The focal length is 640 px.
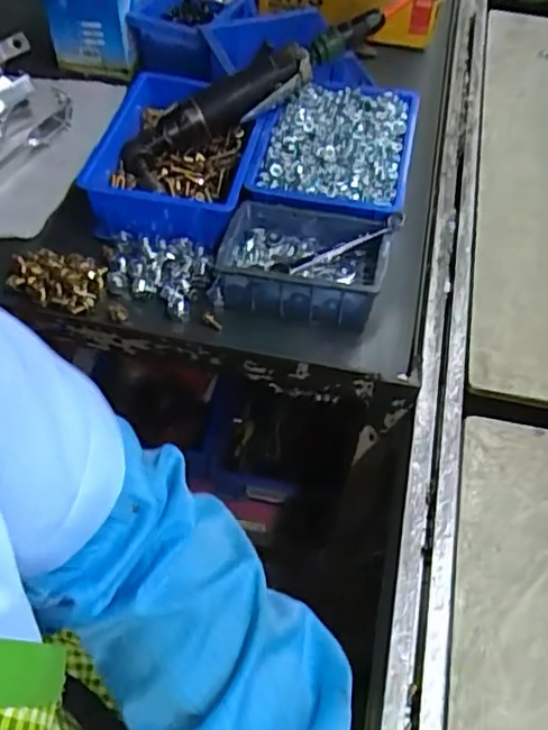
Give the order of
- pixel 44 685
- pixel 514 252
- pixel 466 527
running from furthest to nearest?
pixel 514 252, pixel 466 527, pixel 44 685

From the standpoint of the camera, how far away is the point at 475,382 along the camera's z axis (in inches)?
22.34

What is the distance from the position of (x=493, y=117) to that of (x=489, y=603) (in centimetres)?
61.7

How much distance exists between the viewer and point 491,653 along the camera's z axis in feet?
1.390

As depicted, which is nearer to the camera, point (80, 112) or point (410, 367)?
point (410, 367)

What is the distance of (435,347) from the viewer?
595mm

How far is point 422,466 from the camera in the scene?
514mm

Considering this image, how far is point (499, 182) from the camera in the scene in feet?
2.473

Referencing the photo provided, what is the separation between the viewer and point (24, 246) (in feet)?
2.017

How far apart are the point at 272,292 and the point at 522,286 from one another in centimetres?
25.0

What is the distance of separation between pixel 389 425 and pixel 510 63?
569 mm

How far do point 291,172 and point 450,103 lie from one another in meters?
0.339

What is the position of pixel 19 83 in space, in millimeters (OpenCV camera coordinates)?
(-284, -311, 751)

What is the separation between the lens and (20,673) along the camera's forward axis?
0.228 meters

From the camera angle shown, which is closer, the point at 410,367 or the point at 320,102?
the point at 410,367

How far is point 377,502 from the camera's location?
666mm

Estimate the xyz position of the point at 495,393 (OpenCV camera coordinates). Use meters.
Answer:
(0.195, 0.026, 0.563)

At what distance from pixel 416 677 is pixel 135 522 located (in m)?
0.250

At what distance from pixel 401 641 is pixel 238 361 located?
0.879 ft

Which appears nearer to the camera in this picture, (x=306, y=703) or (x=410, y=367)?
(x=306, y=703)

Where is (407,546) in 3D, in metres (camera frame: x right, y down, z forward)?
(0.099, 0.135, 0.467)

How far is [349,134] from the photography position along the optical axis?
66.6 centimetres

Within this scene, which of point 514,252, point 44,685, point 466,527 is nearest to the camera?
point 44,685
